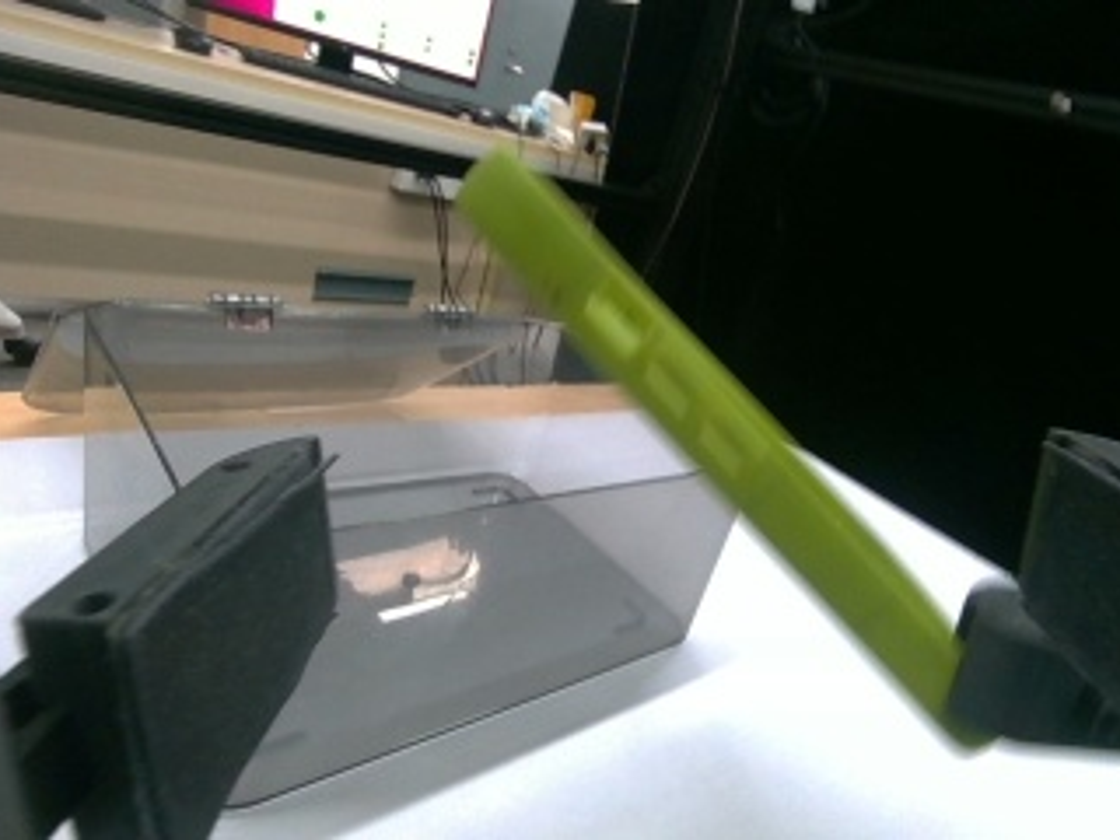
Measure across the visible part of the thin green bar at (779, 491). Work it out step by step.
Real size ≈ 12.1 cm
Endpoints: (475, 169), (953, 676)
Size in the image = √((953 - 475)² + (676 - 169)²) = 697 px
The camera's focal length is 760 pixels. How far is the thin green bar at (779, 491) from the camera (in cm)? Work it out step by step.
Distance = focal length × real size / size in the image = 760 × 12.1 / 697 = 13.2 cm
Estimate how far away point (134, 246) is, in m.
1.281
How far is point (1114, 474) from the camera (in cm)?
8.1
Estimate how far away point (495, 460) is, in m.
0.464
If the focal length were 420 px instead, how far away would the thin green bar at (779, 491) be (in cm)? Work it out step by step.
Distance = focal length × real size / size in the image = 420 × 12.1 / 697 = 7.3 cm
